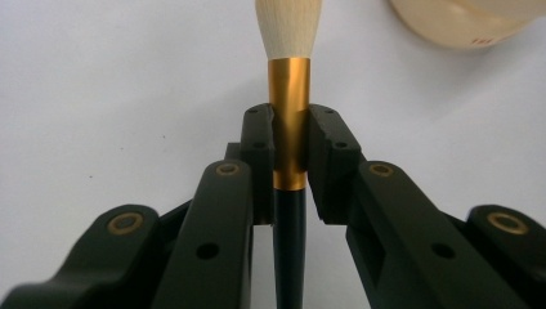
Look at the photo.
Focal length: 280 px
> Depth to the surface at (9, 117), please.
14.4 centimetres
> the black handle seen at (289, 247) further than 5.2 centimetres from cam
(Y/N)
Y
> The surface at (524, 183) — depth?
18.4 centimetres
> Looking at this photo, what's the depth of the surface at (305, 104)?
10.3 centimetres
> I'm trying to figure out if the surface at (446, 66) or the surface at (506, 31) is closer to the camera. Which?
The surface at (506, 31)
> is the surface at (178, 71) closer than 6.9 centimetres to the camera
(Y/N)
N
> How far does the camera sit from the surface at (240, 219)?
6.0 centimetres
